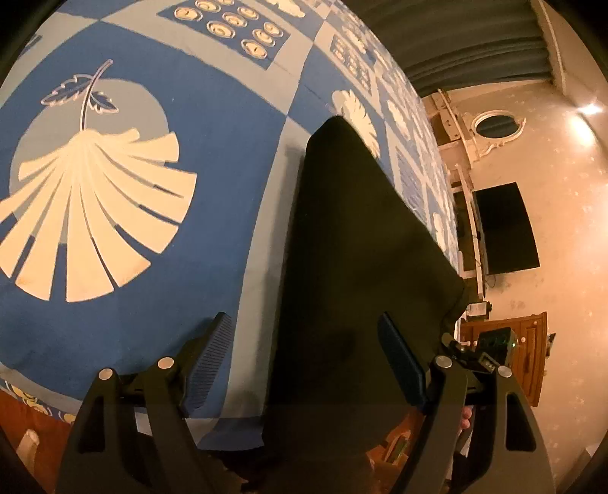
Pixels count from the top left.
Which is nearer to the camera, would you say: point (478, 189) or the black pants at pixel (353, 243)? the black pants at pixel (353, 243)
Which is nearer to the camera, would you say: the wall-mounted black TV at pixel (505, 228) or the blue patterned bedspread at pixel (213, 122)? the blue patterned bedspread
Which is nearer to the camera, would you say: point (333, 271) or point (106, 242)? point (106, 242)
